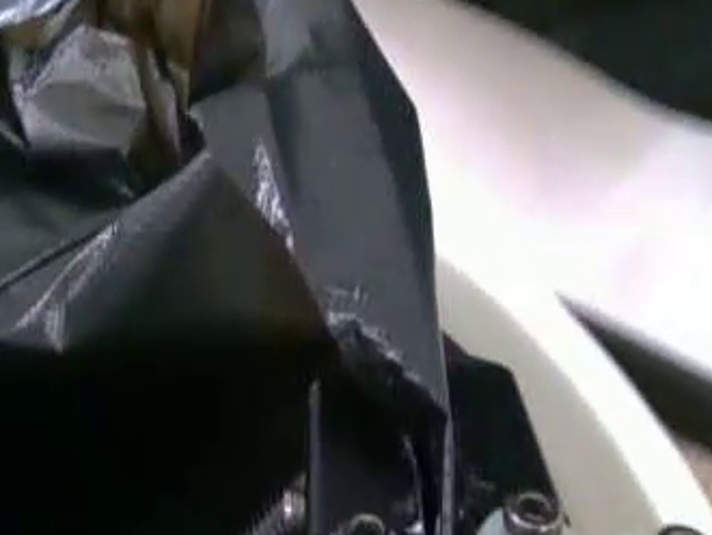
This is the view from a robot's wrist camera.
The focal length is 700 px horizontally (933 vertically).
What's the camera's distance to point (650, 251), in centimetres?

46.5 cm, roughly.

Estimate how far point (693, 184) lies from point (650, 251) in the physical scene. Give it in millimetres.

Just about 45 mm.

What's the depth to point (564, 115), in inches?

Point (564, 115) sits about 17.4 in away.

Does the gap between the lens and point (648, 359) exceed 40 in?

nope

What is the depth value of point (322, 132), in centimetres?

Approximately 12.8 cm.

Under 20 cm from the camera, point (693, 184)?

nope

